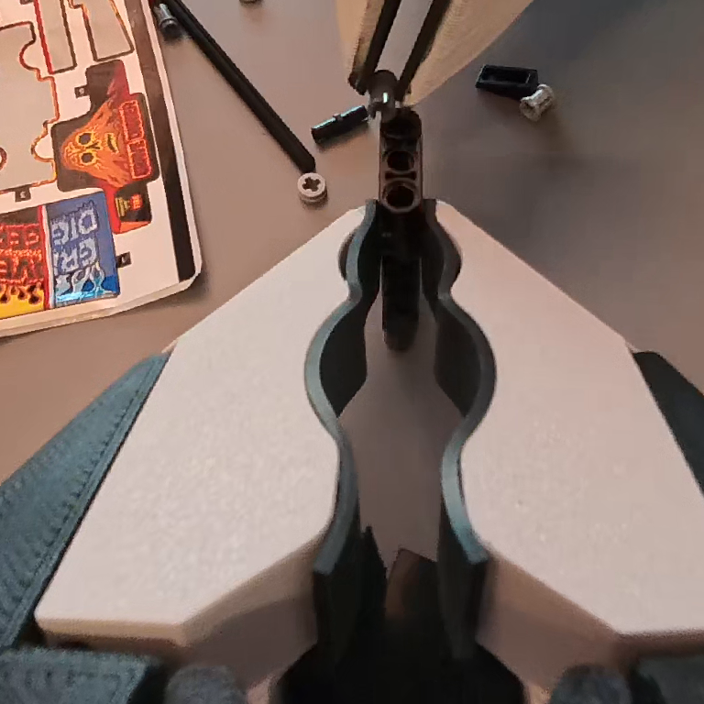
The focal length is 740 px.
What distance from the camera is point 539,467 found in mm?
79

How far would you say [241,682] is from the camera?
7.4cm

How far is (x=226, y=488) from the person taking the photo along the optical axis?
0.08 meters

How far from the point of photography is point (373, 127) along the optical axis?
20.1cm

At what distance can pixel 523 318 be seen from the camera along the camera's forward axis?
10.0 centimetres

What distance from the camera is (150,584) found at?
7.1 cm

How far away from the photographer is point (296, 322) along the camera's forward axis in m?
0.10
